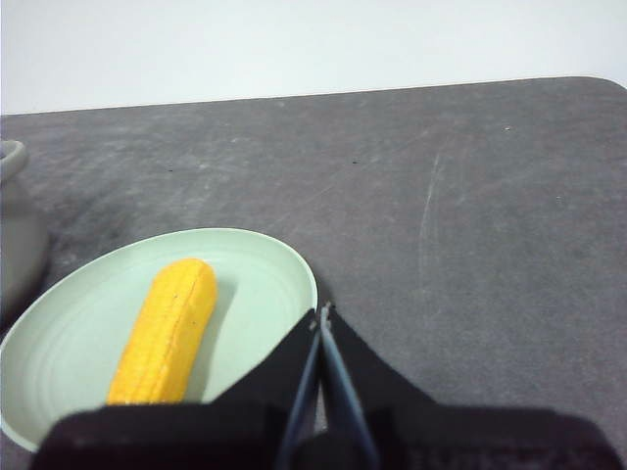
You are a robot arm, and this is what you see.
[request] Which is further off, the point at 589,77 or the point at 53,87?
[reply] point at 53,87
[request] Give me the range from the camera to the point at 334,80. Report lengths in millimeters. Number only.
[reply] 753
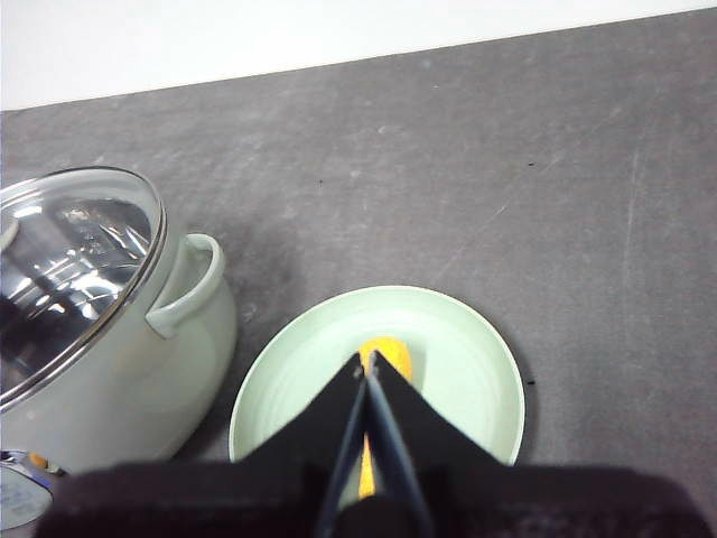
[request] Which is further off, the point at 531,45 or the point at 587,302?
[reply] point at 531,45
[request] Give me the range from the camera to the point at 678,464. Report lengths in millimeters. Number only.
[reply] 294
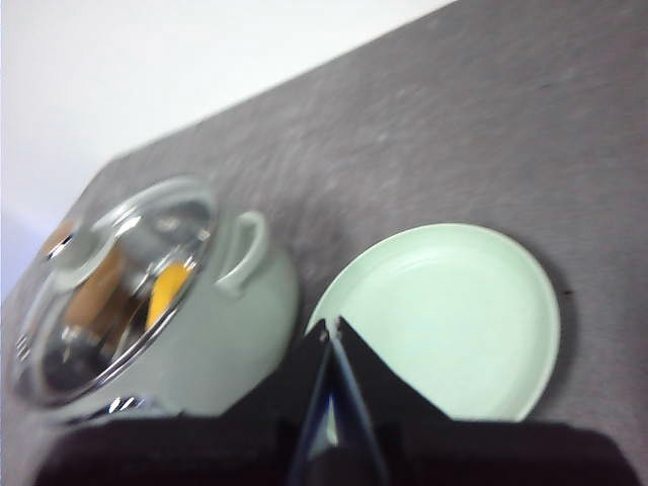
[request] Which is further off, the point at 561,198 or the point at 336,179?
[reply] point at 336,179
[request] Give me the range from the camera to the point at 585,157. Report lengths in millimeters. Number only.
[reply] 383
